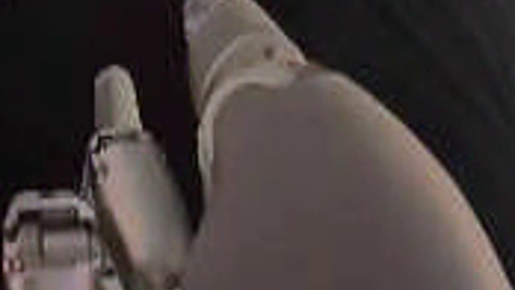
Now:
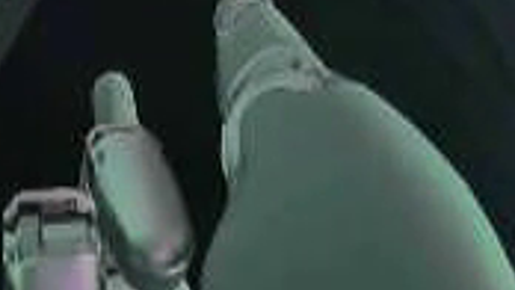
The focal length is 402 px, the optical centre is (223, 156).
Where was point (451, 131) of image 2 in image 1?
[431, 133]
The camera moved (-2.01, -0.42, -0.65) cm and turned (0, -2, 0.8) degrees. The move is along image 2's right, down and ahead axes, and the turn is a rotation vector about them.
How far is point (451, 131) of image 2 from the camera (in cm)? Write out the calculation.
Match in image 1: (431, 133)
Lens distortion: too large to triangulate
Depth ≈ 91.0 cm
